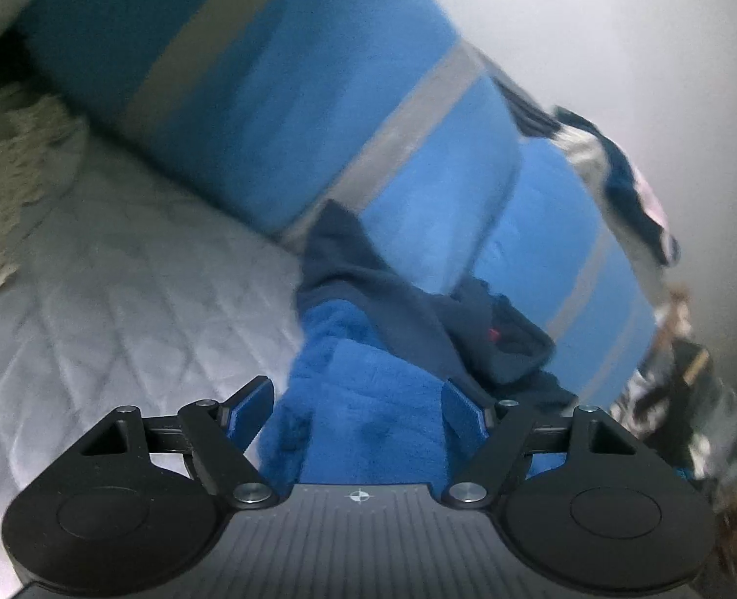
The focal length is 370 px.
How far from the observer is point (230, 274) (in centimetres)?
28.4

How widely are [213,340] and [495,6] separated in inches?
31.69

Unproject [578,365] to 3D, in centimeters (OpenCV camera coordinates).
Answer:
(38.3, 11.8, 58.2)

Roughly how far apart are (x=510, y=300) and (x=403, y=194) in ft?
0.764

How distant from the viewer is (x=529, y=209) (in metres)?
0.457

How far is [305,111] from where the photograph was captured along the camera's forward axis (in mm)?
290

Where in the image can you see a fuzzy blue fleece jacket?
(360, 391)

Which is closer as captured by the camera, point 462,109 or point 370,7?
point 370,7

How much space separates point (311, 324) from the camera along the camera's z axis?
269 mm

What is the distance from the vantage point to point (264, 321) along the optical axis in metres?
0.277

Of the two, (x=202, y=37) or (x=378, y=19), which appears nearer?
(x=202, y=37)

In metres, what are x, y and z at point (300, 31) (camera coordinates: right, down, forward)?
(-0.058, -0.236, 0.254)

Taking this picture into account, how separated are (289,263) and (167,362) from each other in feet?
0.634

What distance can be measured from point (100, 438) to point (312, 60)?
318 mm

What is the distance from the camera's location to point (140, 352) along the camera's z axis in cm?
17.5

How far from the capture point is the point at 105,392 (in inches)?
5.61

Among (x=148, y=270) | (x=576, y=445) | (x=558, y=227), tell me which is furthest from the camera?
(x=558, y=227)

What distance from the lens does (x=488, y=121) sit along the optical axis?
0.380m
